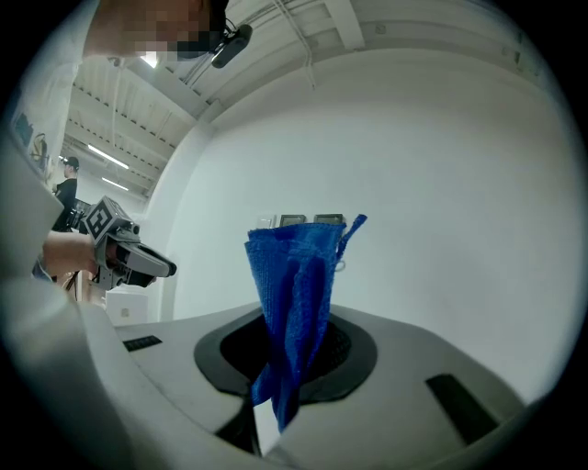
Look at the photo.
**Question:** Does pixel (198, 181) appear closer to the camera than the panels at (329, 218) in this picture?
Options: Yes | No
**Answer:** No

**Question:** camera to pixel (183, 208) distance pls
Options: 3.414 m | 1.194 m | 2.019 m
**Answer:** 1.194 m

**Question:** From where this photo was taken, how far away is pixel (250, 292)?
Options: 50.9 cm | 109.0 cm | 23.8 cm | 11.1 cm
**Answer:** 50.9 cm

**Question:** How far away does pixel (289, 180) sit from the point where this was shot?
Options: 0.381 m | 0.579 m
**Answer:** 0.579 m

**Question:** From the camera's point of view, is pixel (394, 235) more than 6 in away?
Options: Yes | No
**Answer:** Yes

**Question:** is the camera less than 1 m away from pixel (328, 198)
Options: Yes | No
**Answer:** Yes

